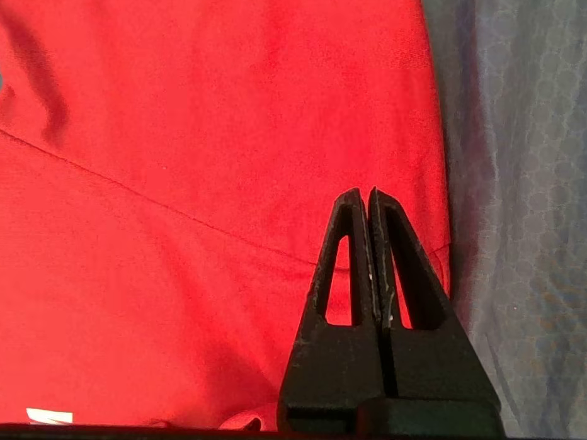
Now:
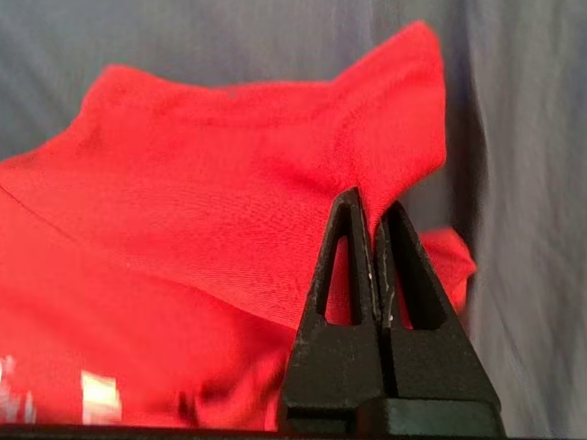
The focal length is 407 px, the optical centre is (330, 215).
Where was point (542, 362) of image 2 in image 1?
[540, 396]
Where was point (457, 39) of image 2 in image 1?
[463, 32]
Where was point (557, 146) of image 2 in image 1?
[572, 164]
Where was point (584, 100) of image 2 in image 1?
out of view
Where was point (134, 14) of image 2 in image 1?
out of view
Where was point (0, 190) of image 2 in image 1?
out of view
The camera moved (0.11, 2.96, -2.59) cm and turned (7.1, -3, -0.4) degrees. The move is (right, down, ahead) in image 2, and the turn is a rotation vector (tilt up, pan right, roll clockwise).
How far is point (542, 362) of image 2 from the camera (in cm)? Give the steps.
Same point in image 1: (540, 396)
Lens distortion: small
Without the rotation = (540, 396) rotated by (-7.1, 3, 0.4) degrees = (582, 469)
Disparity in y = 469 - 362 = 107 px
Pixels from centre = 469 - 215 = 254 px
Depth = (focal length * move down - pixels from centre * move ahead) / disparity = (407 * 2.96 - 254 * (-2.59)) / 107 = (1204.72 - (-657.86)) / 107 = 1862.58 / 107 = 17.4 cm
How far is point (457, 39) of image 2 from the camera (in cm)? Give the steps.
Same point in image 1: (463, 32)
Lens distortion: small
Without the rotation = (463, 32) rotated by (-7.1, 3, 0.4) degrees = (481, 88)
Disparity in y = 88 - 39 = 49 px
Pixels from centre = 88 - 215 = -127 px
Depth = (focal length * move down - pixels from centre * move ahead) / disparity = (407 * 2.96 - (-127) * (-2.59)) / 49 = (1204.72 - 328.93) / 49 = 875.79 / 49 = 17.9 cm
